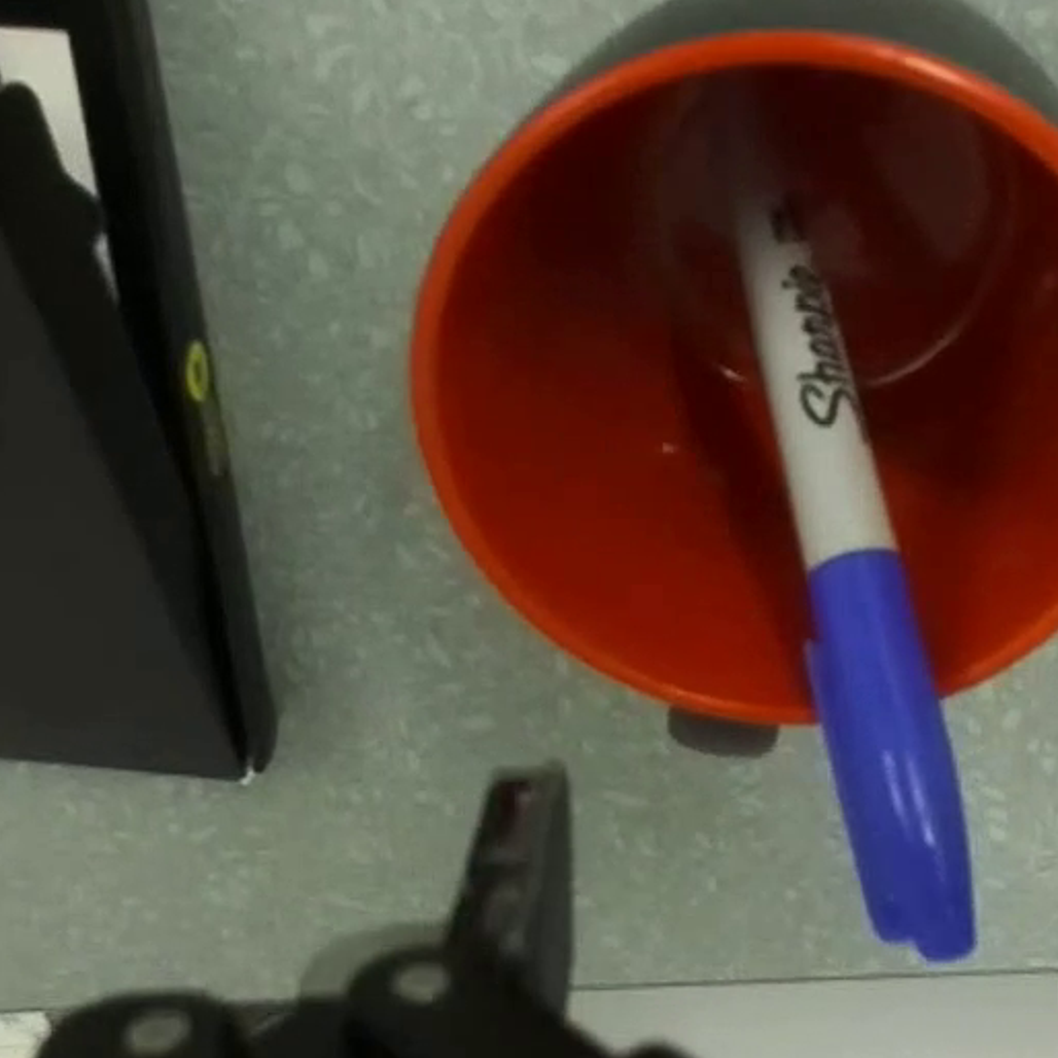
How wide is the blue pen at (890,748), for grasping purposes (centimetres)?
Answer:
1.3 centimetres.
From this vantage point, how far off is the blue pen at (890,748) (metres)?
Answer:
0.179 metres.
